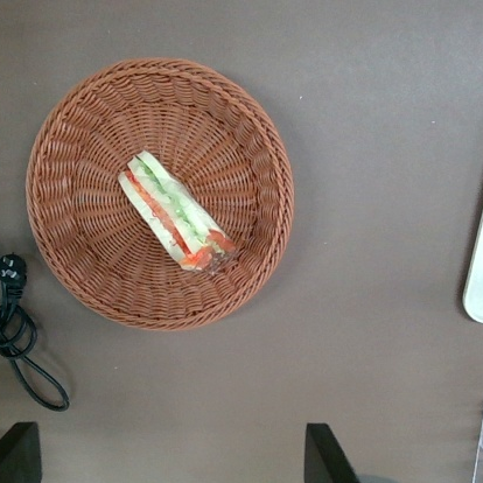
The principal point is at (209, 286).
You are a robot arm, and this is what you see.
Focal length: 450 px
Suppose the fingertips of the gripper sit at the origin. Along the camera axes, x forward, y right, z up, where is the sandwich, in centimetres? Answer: 28.9, -2.2, 12.5
